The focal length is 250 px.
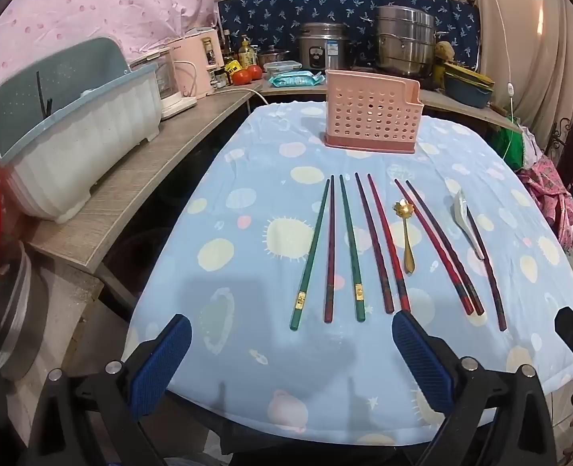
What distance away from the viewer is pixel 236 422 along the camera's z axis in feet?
0.557

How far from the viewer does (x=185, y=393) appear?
0.182 meters

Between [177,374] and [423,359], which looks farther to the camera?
[177,374]

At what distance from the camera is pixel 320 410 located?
16.6 centimetres

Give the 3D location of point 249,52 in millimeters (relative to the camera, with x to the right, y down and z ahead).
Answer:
(-189, -911, 982)

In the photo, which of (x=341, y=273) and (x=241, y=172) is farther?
(x=241, y=172)

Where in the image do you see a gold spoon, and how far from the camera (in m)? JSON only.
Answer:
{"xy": [405, 233], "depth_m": 0.287}

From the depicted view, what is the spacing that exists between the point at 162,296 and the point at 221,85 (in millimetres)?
984

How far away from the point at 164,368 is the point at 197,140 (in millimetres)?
467

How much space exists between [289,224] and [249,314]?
0.128m

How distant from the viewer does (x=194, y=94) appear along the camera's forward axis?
694mm

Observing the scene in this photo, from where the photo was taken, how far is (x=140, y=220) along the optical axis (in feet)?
2.086

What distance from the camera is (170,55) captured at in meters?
0.539

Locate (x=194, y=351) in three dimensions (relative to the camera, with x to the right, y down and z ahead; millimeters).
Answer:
(-90, 113, 205)

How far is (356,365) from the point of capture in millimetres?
188

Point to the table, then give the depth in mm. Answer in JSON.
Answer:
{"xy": [249, 238], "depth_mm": 299}

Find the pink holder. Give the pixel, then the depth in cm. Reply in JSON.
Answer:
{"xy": [370, 110], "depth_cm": 37.8}

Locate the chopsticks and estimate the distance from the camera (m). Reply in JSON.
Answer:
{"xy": [354, 259], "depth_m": 0.265}

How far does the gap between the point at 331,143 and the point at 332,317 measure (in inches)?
13.18

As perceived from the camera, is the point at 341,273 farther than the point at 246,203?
No

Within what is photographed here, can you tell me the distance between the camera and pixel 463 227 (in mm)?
283
